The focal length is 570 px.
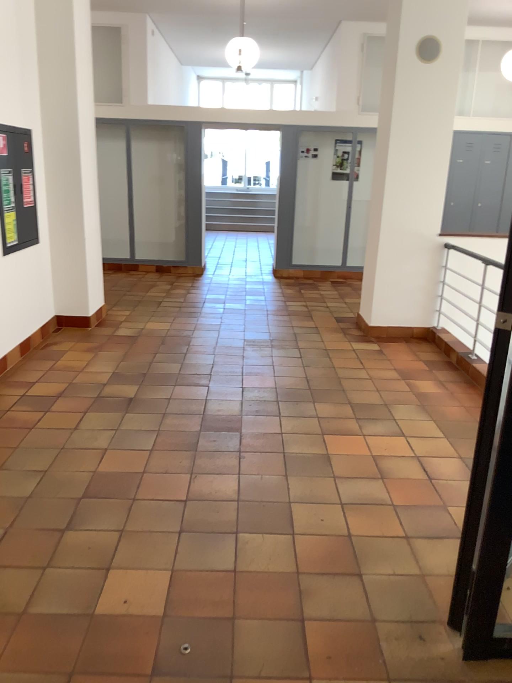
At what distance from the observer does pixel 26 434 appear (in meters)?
3.39

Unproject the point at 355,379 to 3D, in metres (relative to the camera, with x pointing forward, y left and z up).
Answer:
(4.45, -0.79, -0.35)

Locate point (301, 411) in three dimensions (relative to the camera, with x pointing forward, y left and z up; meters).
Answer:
(3.85, -0.32, -0.52)

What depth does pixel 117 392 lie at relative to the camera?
4.06 m

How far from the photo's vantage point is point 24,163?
15.0 feet

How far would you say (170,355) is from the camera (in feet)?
16.0

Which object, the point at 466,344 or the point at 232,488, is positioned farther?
the point at 466,344

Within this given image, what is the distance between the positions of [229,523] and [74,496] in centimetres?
79

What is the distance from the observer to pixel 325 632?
2.00 m

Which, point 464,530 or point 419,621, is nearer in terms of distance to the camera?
point 464,530

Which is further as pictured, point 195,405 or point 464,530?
point 195,405

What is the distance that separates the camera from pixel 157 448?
3279mm

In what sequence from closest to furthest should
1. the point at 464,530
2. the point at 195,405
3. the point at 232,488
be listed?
the point at 464,530 < the point at 232,488 < the point at 195,405

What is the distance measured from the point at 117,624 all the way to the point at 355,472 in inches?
59.9

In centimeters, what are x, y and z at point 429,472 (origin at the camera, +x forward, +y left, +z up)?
(309, -95, -76)

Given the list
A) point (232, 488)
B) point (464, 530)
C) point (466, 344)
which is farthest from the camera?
point (466, 344)

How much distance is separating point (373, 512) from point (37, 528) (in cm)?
156

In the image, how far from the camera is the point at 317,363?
480 cm

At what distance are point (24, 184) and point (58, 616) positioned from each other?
357 centimetres

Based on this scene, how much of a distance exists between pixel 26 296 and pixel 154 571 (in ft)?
10.5

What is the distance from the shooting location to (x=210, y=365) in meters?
4.66

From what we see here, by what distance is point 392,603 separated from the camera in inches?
84.4

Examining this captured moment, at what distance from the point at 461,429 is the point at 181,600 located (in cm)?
225
